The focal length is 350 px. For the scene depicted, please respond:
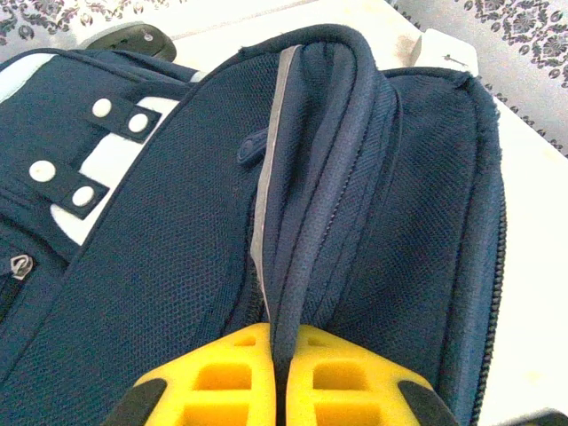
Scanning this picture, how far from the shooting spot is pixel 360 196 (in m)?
0.10

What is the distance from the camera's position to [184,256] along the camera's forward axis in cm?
13.8

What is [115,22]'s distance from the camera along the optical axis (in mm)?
397

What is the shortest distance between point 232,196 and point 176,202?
0.03 meters

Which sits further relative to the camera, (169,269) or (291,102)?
(169,269)

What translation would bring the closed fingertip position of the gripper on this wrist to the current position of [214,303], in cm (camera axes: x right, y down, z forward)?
(-2.4, -0.2, 3.4)

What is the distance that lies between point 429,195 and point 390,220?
13mm

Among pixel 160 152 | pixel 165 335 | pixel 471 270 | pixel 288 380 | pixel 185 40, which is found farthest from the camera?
pixel 185 40

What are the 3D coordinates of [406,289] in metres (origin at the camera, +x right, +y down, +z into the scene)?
(0.035, 0.020, 0.096)

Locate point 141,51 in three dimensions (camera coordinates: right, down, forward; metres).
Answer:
(-0.154, -0.185, 0.390)

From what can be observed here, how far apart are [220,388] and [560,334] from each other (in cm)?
44.6

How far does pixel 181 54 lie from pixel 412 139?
16.21 inches

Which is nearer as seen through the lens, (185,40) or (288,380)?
(288,380)

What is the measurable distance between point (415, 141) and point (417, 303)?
0.169 ft

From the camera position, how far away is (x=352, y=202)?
0.09 meters

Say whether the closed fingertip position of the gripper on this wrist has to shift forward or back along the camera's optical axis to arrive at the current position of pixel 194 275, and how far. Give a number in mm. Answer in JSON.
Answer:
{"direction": "forward", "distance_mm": 40}

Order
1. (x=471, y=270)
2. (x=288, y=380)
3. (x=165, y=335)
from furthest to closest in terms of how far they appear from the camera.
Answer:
(x=165, y=335) > (x=471, y=270) > (x=288, y=380)

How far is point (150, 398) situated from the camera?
58mm

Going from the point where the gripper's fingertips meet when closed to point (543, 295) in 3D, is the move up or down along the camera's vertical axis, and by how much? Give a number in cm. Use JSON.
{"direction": "down", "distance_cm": 5.6}

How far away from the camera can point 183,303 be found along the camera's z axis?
130 millimetres

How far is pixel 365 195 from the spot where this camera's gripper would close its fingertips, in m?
0.05

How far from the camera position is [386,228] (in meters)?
0.10

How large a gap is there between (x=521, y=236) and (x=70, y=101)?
49.6 cm

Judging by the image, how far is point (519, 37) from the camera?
55.7 cm

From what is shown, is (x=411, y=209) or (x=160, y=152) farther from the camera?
(x=160, y=152)

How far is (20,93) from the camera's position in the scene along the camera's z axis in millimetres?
254

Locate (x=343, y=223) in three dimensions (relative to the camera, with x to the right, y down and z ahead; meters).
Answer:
(0.017, 0.002, 0.093)
